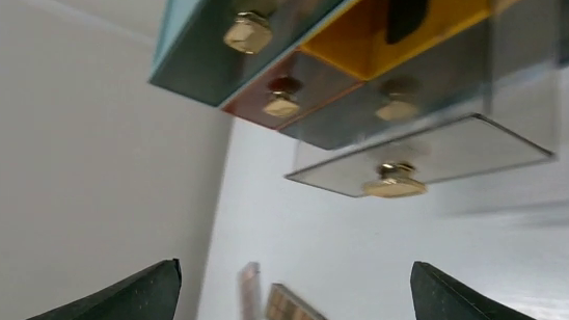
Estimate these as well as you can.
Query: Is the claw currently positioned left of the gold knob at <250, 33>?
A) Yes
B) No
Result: B
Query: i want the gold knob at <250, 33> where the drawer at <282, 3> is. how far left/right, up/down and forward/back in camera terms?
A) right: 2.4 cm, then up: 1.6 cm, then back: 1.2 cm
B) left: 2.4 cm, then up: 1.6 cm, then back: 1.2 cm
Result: A
